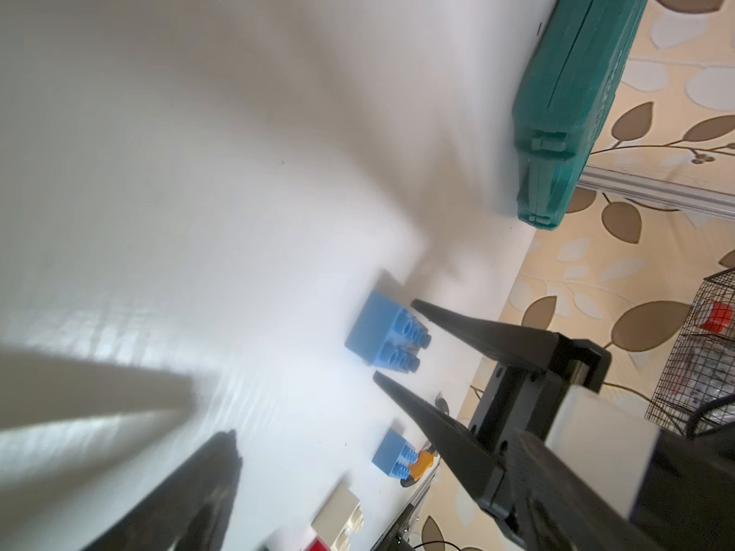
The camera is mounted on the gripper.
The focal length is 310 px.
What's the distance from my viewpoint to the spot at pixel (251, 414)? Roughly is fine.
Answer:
Roughly 12 cm from the viewpoint.
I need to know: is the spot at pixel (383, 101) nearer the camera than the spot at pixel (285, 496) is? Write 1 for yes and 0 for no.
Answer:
1
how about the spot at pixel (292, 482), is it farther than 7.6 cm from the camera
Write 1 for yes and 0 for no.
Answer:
1
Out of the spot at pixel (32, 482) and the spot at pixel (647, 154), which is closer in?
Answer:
The spot at pixel (32, 482) is closest.
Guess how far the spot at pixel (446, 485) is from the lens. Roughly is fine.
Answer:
That's 75 cm.
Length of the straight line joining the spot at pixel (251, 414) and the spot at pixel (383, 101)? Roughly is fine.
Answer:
Close to 12 cm.
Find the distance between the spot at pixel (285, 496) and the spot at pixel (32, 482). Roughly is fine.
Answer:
The distance is about 12 cm.
